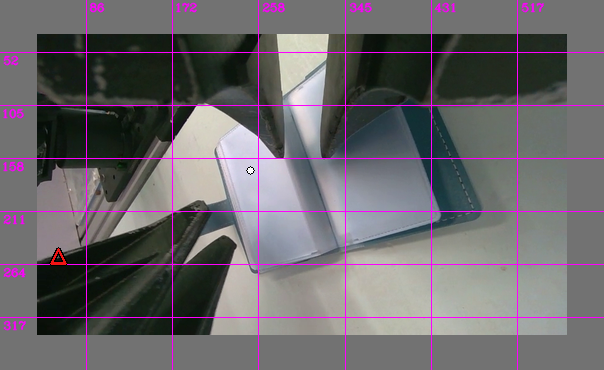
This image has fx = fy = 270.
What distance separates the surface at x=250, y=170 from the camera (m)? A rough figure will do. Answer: 0.18
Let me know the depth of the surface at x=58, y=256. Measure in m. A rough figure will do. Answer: 0.12
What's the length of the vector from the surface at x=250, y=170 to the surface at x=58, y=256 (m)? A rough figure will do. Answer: 0.10
